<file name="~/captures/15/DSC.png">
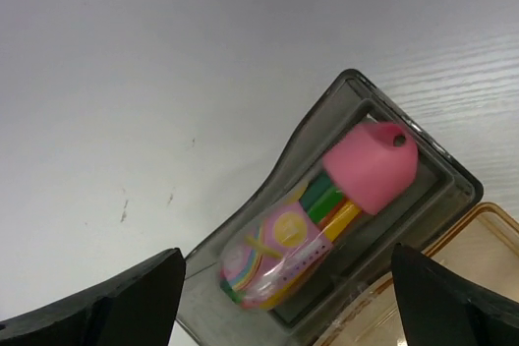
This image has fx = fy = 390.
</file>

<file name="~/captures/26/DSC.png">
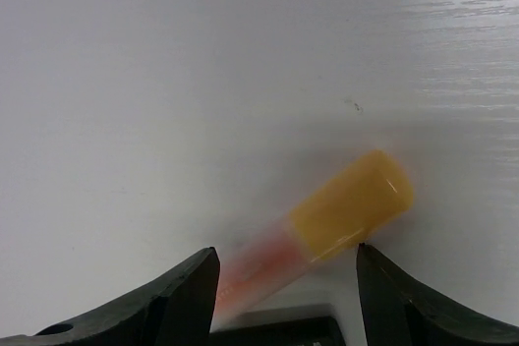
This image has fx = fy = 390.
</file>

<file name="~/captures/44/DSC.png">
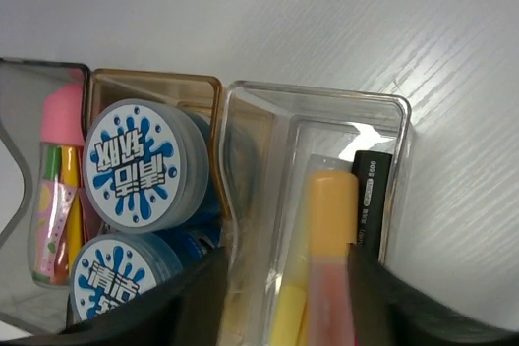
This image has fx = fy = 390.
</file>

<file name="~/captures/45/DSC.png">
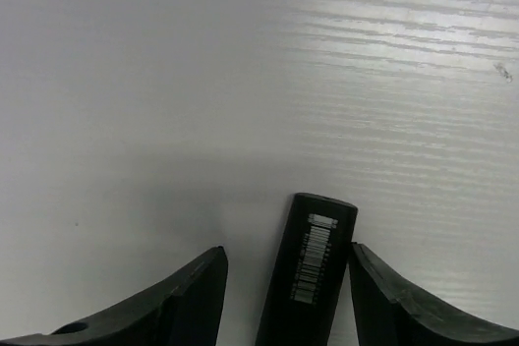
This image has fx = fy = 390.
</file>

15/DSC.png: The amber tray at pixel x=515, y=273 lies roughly 0.14 metres from the fingertips.
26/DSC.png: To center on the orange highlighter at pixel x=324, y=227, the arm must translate right.
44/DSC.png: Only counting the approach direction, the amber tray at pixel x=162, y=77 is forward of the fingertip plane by 0.08 metres.
